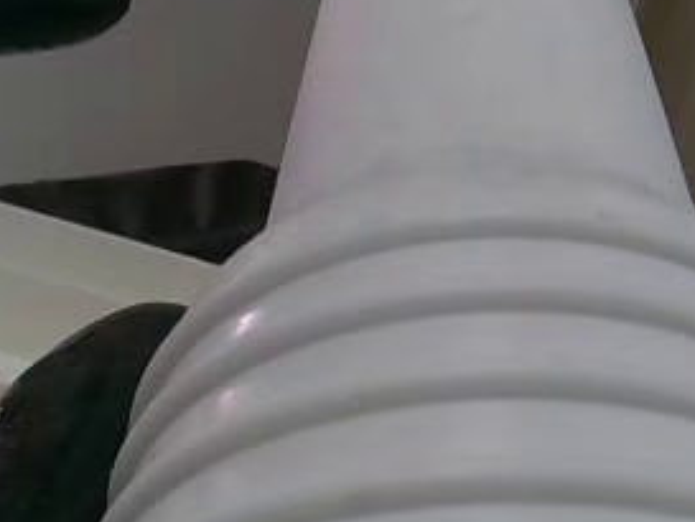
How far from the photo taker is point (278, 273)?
2.53 inches

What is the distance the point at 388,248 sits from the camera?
0.062 metres

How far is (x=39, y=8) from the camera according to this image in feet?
0.437

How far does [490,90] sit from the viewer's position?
6.8 cm

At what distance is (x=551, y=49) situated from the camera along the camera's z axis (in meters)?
0.071

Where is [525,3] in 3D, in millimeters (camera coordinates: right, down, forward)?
(13, -19, 74)

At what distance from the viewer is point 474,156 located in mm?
66

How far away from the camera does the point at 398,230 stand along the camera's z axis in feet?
0.202

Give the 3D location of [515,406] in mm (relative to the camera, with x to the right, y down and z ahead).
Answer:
(9, 8, 56)

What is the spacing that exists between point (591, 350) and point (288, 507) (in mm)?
19

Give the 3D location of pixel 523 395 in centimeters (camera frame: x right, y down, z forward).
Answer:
(1.0, 0.7, 5.6)

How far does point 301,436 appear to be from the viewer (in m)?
0.058

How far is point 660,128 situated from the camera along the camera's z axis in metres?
0.073
